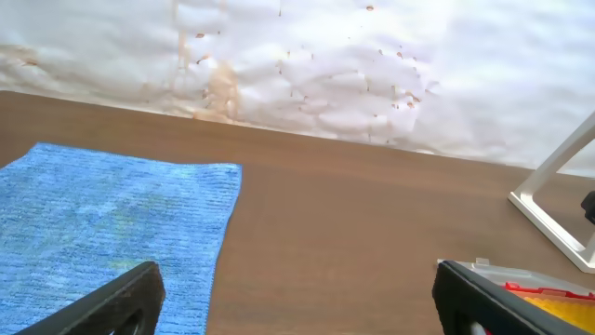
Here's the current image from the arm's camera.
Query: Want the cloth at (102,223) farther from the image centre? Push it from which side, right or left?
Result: Right
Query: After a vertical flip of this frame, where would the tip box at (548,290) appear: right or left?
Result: Right
